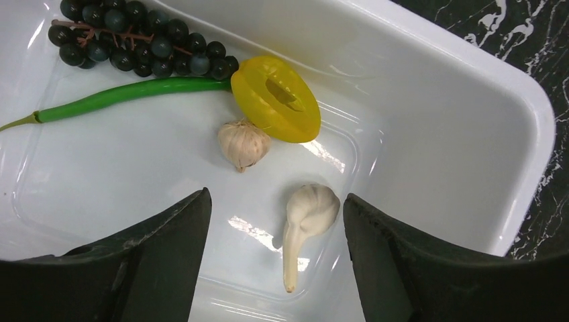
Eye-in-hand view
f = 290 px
| camera-nearest of pixel (320, 151) and pixel (423, 294) | Pixel (423, 294) |
| sensor-to-pixel (211, 121) distance | 0.29 m |
| distance from camera to pixel (265, 306) | 0.32 m |
| pixel (394, 130) camera distance | 0.30 m |
| depth at pixel (119, 302) | 0.07 m |
| camera-to-pixel (306, 274) distance | 0.32 m |
| pixel (119, 302) to pixel (211, 121) straight line | 0.23 m |
| est. distance pixel (265, 306) to pixel (306, 274) | 0.06 m |
